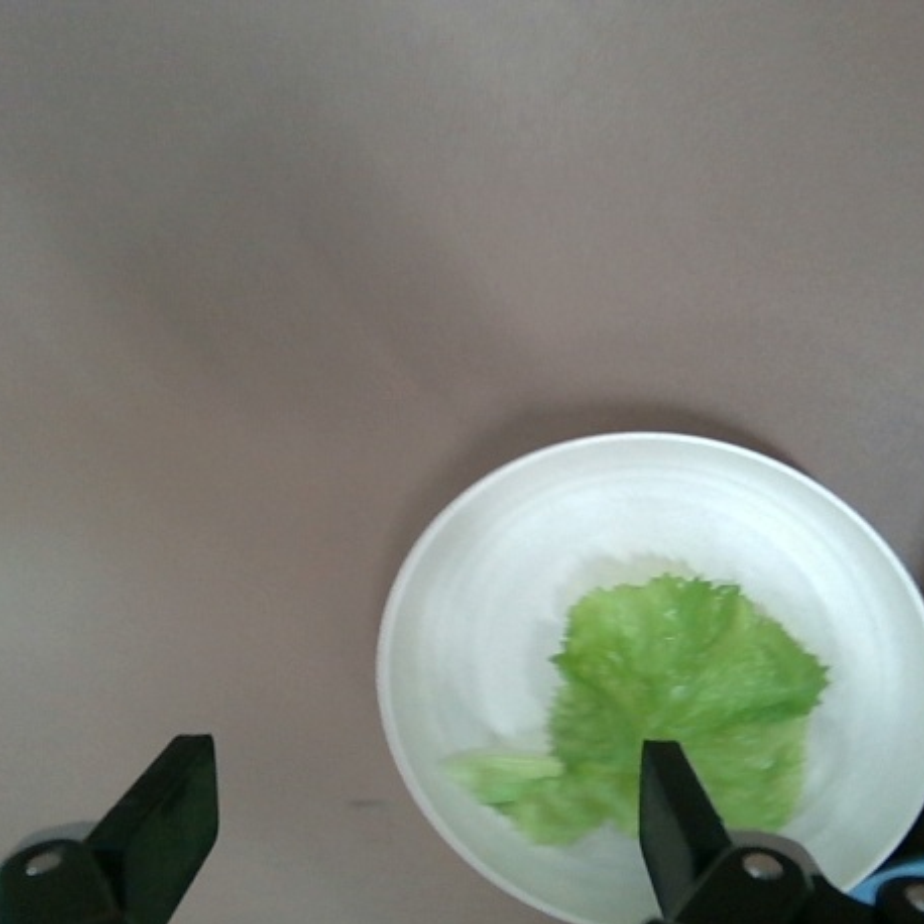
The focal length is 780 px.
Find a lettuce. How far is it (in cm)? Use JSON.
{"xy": [680, 676], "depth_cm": 31.8}
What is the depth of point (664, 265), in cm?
31.0
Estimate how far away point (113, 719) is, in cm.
42.3
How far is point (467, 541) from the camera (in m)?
0.331
